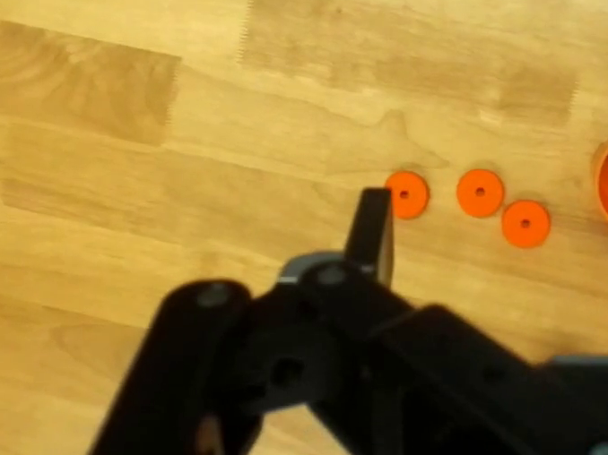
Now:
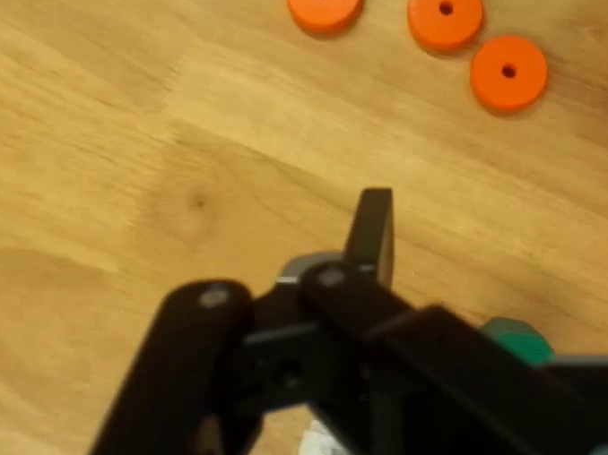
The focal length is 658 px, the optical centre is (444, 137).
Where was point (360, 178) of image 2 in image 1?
[445, 297]
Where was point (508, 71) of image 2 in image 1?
[525, 222]
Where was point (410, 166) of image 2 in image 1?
[476, 286]
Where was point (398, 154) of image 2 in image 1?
[467, 280]
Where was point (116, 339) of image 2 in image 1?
hidden
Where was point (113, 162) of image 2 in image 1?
hidden
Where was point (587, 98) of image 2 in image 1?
[576, 226]
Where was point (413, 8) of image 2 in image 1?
[460, 192]
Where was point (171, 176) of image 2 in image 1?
hidden
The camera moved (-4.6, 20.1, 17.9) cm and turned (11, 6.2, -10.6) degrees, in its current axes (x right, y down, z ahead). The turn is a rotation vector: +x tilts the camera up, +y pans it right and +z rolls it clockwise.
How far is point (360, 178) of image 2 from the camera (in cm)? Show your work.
In image 1: (445, 297)
Lens distortion: small
Corrected for the turn = (445, 297) rotated by (-11, -6.2, 10.6) degrees = (327, 431)
Shift in y = 431 - 178 = 253 px
Pixels from centre = 431 - 137 = 294 px
Depth = (focal length × move down - pixels from centre × move ahead) / shift = (658 × 20.1 - 294 × 17.9) / 253 = (13225.8 - 5262.6) / 253 = 7963.2 / 253 = 31.5 cm
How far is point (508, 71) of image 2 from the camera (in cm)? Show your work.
In image 1: (525, 222)
Lens distortion: small
Corrected for the turn = (525, 222) rotated by (-11, -6.2, 10.6) degrees = (426, 361)
Shift in y = 361 - 71 = 290 px
Pixels from centre = 361 - 137 = 224 px
Depth = (focal length × move down - pixels from centre × move ahead) / shift = (658 × 20.1 - 224 × 17.9) / 290 = (13225.8 - 4009.6) / 290 = 9216.2 / 290 = 31.8 cm
